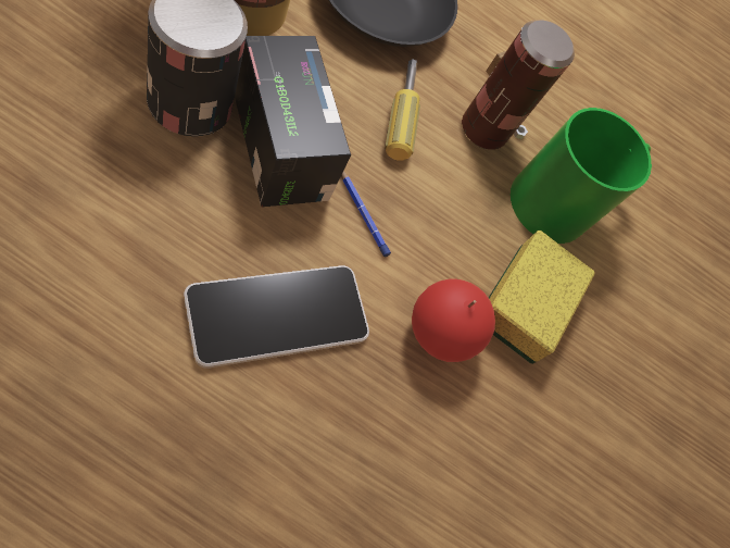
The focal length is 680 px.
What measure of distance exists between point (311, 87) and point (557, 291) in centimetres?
27.9

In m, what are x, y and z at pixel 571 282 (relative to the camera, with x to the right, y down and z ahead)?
(0.188, 0.007, 0.615)

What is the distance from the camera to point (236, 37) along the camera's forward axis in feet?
1.715

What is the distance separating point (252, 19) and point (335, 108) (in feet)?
0.504

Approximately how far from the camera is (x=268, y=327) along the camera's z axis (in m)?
0.543

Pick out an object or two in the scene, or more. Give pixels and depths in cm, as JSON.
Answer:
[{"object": "phone", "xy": [274, 315], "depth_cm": 54.8}, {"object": "sponge", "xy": [538, 297], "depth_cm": 59.7}, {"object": "screwdriver", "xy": [403, 119], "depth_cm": 65.0}, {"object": "can", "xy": [193, 63], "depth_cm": 51.6}]

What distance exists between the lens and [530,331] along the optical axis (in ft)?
1.904

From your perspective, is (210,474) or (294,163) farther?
(294,163)

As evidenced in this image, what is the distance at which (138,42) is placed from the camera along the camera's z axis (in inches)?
24.72

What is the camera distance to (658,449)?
2.006 feet

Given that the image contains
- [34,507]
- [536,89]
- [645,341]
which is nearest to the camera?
[34,507]

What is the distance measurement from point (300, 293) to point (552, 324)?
219 mm

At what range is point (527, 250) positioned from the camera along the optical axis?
616 mm

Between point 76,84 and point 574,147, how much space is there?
0.465 metres

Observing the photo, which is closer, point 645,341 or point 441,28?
point 645,341

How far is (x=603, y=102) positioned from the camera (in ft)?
2.565

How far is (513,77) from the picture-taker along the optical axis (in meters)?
0.610

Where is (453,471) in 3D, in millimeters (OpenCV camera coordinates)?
(71, 158, 547)
